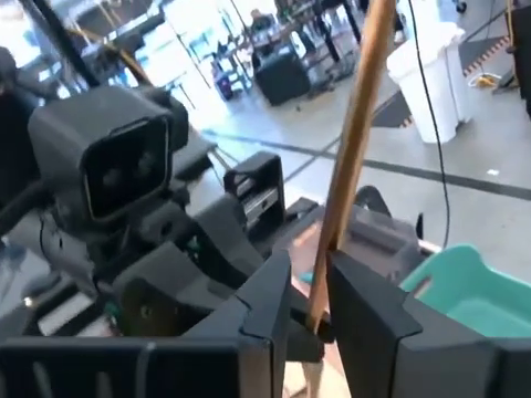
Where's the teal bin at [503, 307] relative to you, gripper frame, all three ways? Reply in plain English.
23 centimeters right, 19 centimeters down and 22 centimeters forward, relative to the hand.

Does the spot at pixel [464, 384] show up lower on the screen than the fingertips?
Yes.

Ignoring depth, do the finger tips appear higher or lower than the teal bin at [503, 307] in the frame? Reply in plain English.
In the frame, the finger tips appear higher than the teal bin at [503, 307].

